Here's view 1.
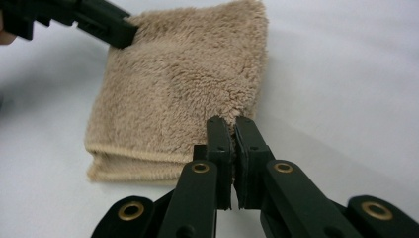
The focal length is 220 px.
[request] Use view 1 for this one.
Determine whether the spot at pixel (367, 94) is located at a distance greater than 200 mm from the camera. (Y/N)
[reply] N
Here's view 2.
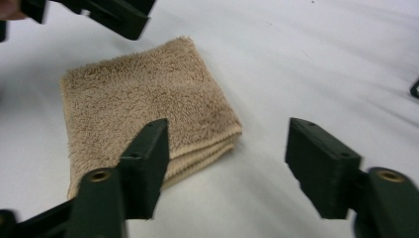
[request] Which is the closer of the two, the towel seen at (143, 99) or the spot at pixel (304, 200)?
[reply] spot at pixel (304, 200)
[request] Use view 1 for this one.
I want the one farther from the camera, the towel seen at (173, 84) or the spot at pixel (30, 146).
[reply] spot at pixel (30, 146)
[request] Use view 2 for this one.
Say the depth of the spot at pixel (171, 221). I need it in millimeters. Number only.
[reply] 139
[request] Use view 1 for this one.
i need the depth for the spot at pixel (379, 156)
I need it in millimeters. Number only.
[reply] 118
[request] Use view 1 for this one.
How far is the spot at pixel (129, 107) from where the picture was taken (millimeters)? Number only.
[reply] 140
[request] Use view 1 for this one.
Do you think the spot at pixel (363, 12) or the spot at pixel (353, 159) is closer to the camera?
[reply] spot at pixel (353, 159)
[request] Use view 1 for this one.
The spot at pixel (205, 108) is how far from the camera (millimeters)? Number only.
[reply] 120
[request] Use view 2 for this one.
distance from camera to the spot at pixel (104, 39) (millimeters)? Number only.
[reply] 272
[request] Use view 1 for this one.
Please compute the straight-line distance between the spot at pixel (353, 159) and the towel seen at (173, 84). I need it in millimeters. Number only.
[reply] 114
